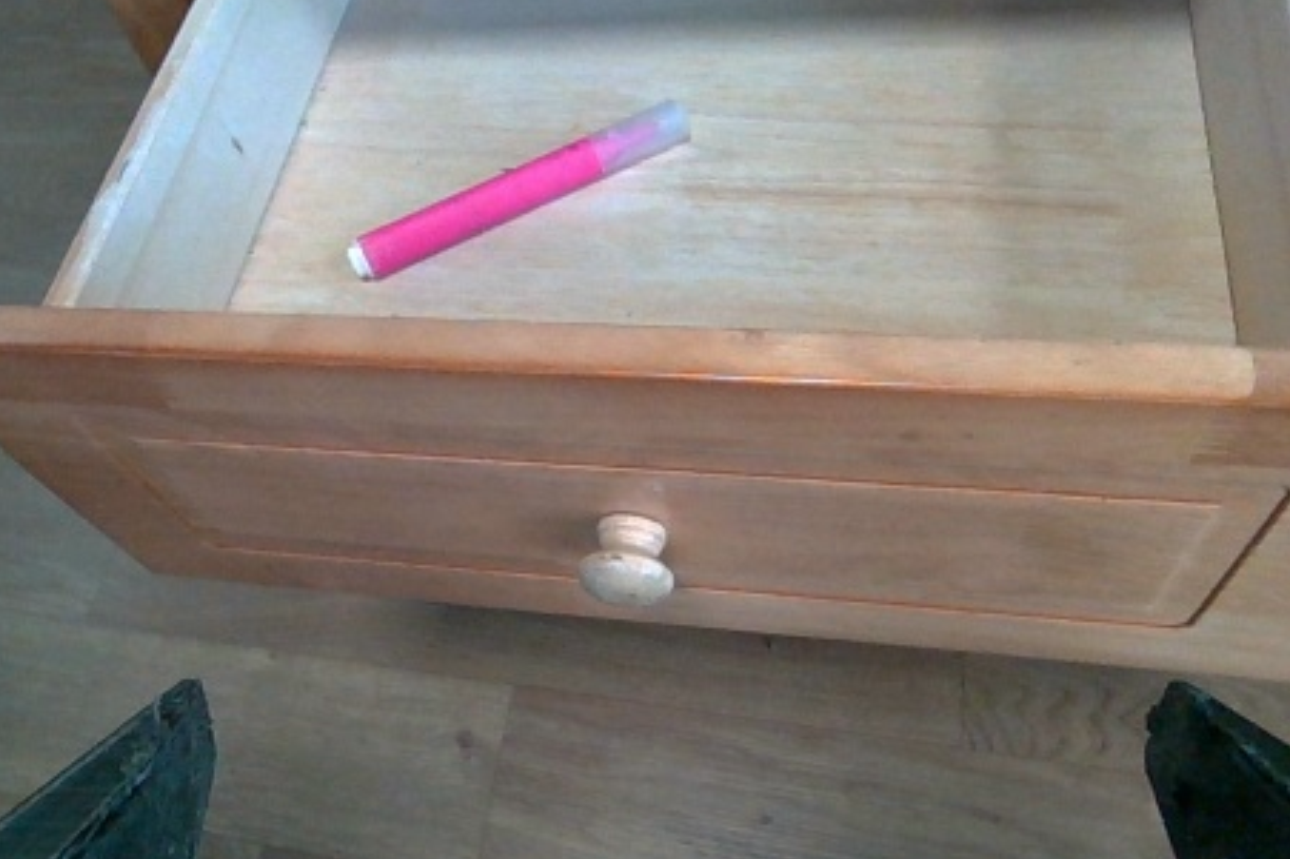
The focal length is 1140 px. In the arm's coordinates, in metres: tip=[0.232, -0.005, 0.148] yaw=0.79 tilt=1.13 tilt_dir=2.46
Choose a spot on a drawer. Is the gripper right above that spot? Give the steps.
Drawer: at (620, 361)
Going straight down, the gripper lands: below the picture
Offset right in the picture ≈ -0.015 m
Offset up in the picture ≈ 0.112 m
Picture right, in the arm's axes = (cos(yaw), sin(yaw)) = (cos(0.79), sin(0.79)) = (0.704, 0.710)
Picture up, in the arm's axes = (-sin(yaw), cos(yaw)) = (-0.710, 0.704)
Move = offset right * picture right + offset up * picture up = -0.015 * (0.704, 0.710) + 0.112 * (-0.710, 0.704) = (-0.090, 0.068) m
New position = tip + move = (0.232, -0.005) + (-0.090, 0.068) = (0.142, 0.063) m
Length of the move = sqrt((-0.090)^2 + 0.068^2) = 0.113 m
Lined up (within 0.02 m)? 0.113 >= 0.02, so no
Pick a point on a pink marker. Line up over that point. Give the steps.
Pink marker: at (506, 195)
Going straight down, the gripper lands: below the picture
Offset right in the picture ≈ -0.068 m
Offset up in the picture ≈ 0.269 m
Picture right, in the arm's axes = (cos(yaw), sin(yaw)) = (cos(0.79), sin(0.79)) = (0.704, 0.710)
Picture up, in the arm's axes = (-sin(yaw), cos(yaw)) = (-0.710, 0.704)
Move = offset right * picture right + offset up * picture up = -0.068 * (0.704, 0.710) + 0.269 * (-0.710, 0.704) = (-0.239, 0.141) m
New position = tip + move = (0.232, -0.005) + (-0.239, 0.141) = (-0.007, 0.136) m
Length of the move = sqrt((-0.239)^2 + 0.141^2) = 0.277 m
Lined up before moving (within 0.02 m)? 0.277 >= 0.02, so no
